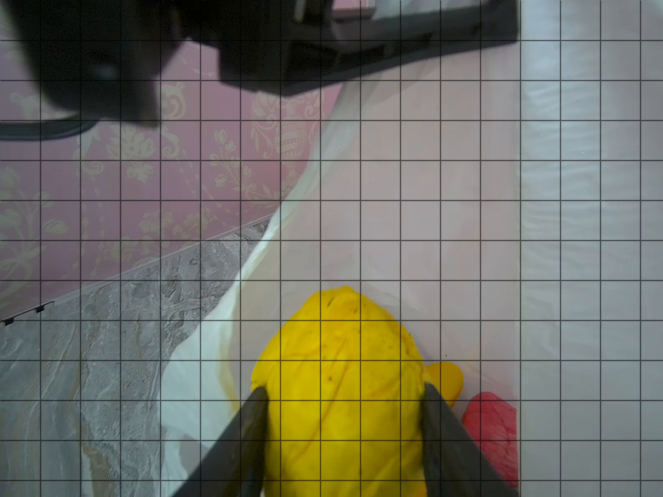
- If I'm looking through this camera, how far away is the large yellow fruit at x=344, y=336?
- 84 mm
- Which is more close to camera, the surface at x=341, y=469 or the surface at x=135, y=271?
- the surface at x=341, y=469
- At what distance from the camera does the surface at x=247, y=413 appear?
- 84 mm
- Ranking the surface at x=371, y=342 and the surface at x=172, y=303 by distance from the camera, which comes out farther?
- the surface at x=172, y=303
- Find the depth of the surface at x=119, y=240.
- 464 mm
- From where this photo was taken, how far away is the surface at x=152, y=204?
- 469 mm
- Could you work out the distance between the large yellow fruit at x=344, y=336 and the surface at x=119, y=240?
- 516 mm
